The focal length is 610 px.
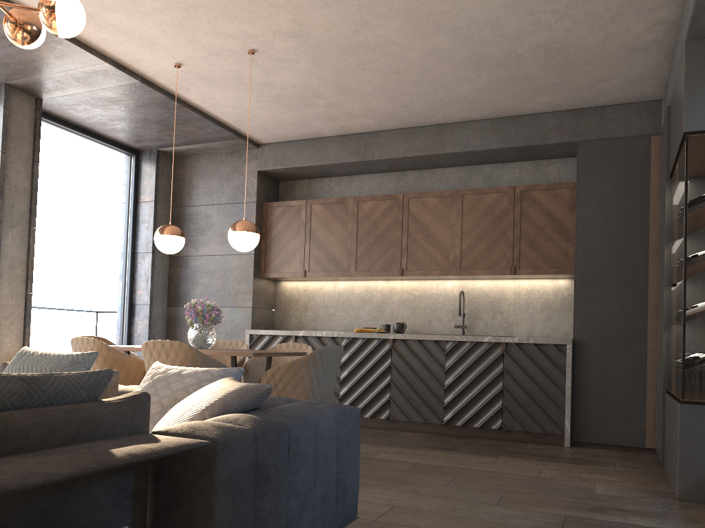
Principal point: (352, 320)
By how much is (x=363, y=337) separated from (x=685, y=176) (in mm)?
3394

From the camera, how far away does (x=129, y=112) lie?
19.3 feet

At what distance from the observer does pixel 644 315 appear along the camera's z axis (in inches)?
206

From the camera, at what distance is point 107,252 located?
677 centimetres

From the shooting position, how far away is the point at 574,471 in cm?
431

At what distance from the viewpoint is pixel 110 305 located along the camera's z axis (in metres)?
6.82

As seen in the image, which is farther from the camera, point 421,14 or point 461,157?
point 461,157

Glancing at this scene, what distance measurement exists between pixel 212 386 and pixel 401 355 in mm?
3718

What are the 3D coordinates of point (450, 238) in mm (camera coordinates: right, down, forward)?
(983, -817, 6090)

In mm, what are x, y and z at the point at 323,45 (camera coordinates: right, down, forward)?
(-212, -2038, 4518)

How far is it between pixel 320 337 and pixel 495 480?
289 centimetres

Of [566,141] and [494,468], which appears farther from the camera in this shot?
[566,141]

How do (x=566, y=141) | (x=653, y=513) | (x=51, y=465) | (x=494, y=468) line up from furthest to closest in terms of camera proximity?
(x=566, y=141) → (x=494, y=468) → (x=653, y=513) → (x=51, y=465)

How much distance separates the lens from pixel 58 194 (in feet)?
20.2

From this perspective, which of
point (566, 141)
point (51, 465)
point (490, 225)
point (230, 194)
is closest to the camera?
point (51, 465)

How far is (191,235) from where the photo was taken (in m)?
7.19

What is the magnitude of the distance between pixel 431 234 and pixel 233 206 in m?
2.34

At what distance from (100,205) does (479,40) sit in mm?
4395

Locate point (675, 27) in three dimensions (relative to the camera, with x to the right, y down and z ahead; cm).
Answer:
(217, -197, 409)

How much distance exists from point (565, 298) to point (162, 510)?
4.99 m

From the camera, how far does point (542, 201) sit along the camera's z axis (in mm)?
5759

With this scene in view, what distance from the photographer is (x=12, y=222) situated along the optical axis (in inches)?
212

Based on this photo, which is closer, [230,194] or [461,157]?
[461,157]
